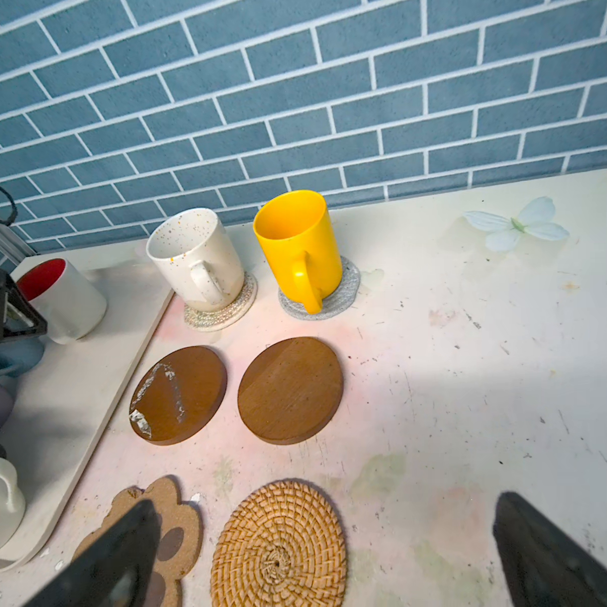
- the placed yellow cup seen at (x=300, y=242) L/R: left
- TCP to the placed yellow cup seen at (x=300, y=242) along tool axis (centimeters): 27.3
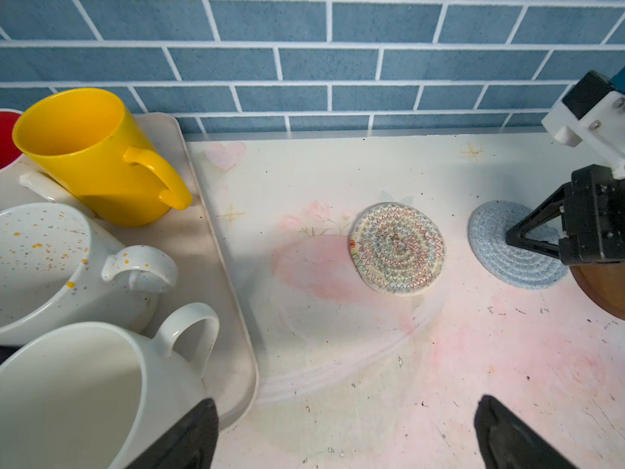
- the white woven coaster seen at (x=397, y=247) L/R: right
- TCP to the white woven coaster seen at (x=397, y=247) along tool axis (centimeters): 19.8
